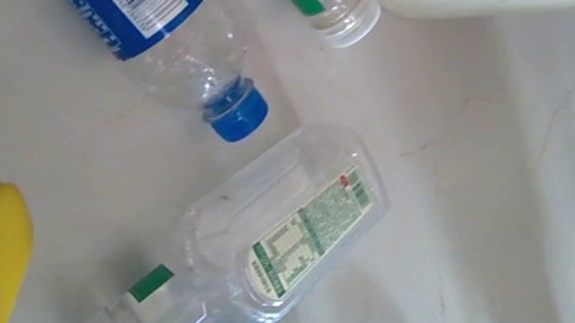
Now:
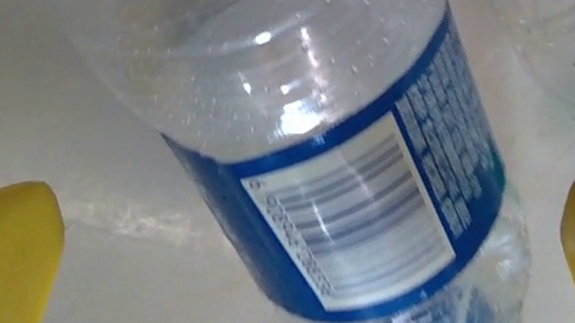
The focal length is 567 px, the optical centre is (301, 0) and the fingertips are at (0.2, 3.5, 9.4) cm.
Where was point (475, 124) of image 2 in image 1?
out of view
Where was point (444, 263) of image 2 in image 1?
[185, 6]
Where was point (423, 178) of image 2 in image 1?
out of view
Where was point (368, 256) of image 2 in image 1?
[153, 3]
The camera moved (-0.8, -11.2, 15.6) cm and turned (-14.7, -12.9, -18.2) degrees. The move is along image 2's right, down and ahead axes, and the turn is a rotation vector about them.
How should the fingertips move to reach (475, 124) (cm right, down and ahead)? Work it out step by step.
Match in image 1: out of view, so can't triangulate
Depth by eye ≈ 9.5 cm
Right of the camera = (x - centre x) * depth / focal length = (475 - 301) * 9.5 / 567 = 2.9 cm
Down from the camera = (y - centre y) * depth / focal length = (124 - 0) * 9.5 / 567 = 2.1 cm
From the fingertips = (right, down, depth) - fingertips = (2.9, 2.1, 9.5) - (0.2, 3.5, 9.4) = (2.7, -1.4, 0.1) cm
Between the fingers? maybe
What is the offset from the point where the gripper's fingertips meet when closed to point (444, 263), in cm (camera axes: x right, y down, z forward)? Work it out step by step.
Match in image 1: (185, 6)
Lens distortion: small
With the camera's turn undone = (185, 6) rotated by (14.7, 12.9, 18.2) degrees = (338, -156)
Disparity in y = -156 - 263 = -419 px
Pixels from centre = -156 - 0 = -156 px
Depth = (focal length * move down - pixels from centre * move ahead) / disparity = (567 * (-11.2) - (-156) * 15.6) / (-419) = (-6350.4 - (-2433.6)) / (-419) = -3916.8 / (-419) = 9.3 cm
Right of the camera = (x - centre x) * depth / focal length = (444 - 301) * 9.3 / 567 = 2.3 cm
Down from the camera = (y - centre y) * depth / focal length = (263 - 0) * 9.3 / 567 = 4.3 cm
From the fingertips = (right, down, depth) - fingertips = (2.3, 4.3, 9.3) - (0.2, 3.5, 9.4) = (2.1, 0.8, -0.1) cm
Between the fingers? maybe
